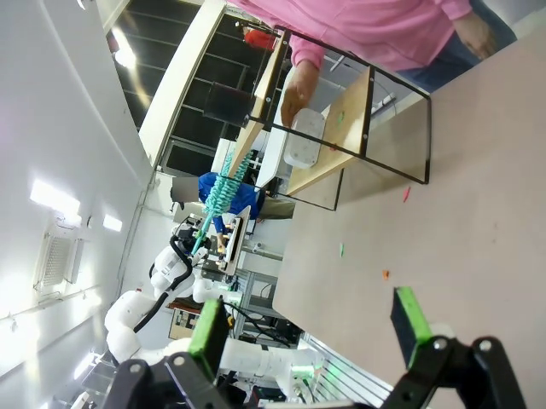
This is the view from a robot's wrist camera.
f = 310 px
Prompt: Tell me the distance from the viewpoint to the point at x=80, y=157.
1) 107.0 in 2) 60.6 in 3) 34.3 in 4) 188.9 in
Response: 1) 107.0 in

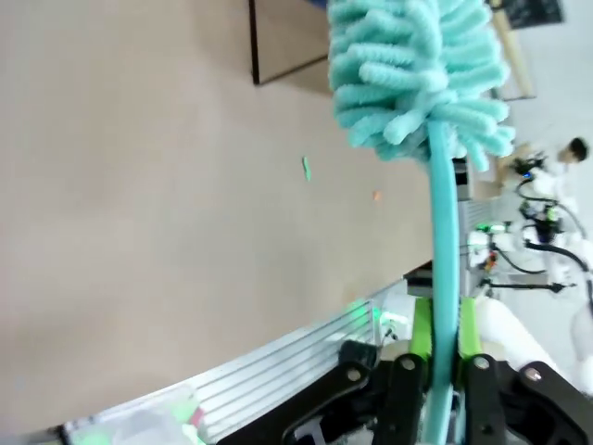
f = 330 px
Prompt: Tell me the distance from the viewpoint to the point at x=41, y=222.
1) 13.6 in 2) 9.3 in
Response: 2) 9.3 in

